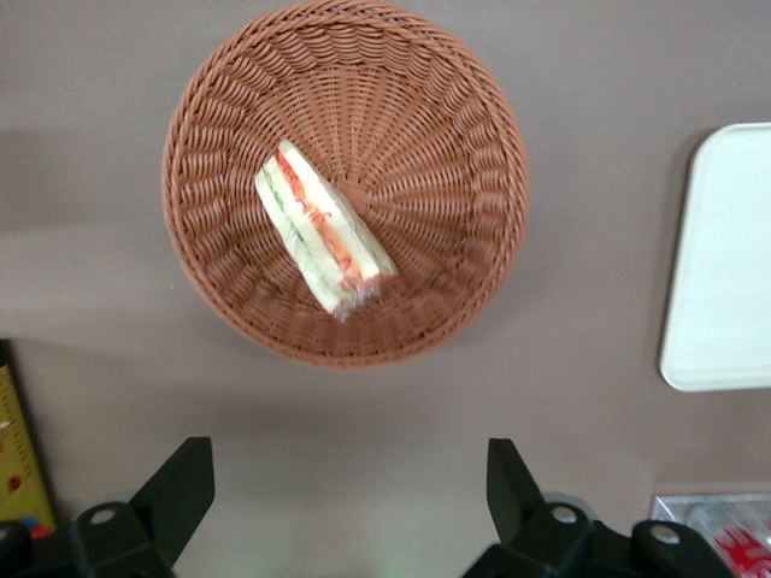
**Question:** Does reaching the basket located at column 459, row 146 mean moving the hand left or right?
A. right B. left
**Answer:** A

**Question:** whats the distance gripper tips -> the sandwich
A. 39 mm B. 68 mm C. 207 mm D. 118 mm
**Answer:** C

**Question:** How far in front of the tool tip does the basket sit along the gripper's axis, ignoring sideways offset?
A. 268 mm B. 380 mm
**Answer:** A

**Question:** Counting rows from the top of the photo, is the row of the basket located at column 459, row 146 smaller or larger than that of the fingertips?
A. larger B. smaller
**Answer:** B

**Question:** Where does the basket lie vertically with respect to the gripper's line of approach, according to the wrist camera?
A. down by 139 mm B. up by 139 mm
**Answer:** B

